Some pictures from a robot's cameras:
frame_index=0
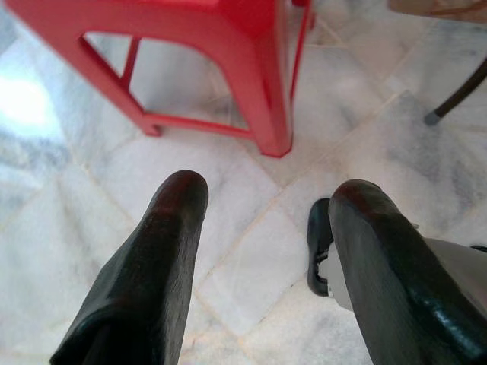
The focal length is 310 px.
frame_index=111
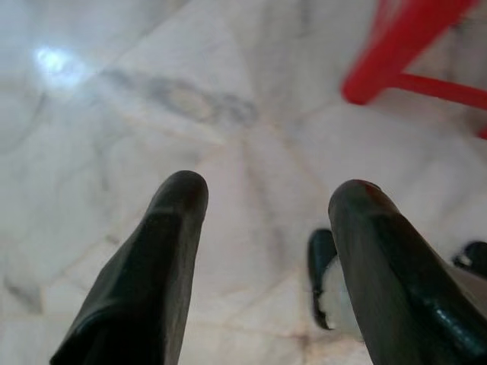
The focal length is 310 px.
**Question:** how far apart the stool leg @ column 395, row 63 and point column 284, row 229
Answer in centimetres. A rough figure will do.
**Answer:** About 36 cm.

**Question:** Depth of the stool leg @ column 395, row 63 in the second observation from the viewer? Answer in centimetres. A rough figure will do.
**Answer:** Looks like 49 cm.

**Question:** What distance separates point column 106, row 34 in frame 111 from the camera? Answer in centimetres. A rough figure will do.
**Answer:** That's 76 cm.

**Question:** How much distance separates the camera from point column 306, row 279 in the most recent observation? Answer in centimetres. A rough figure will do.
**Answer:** 63 cm from the camera.

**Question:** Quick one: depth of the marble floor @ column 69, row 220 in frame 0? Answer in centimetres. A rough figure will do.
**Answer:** About 71 cm.

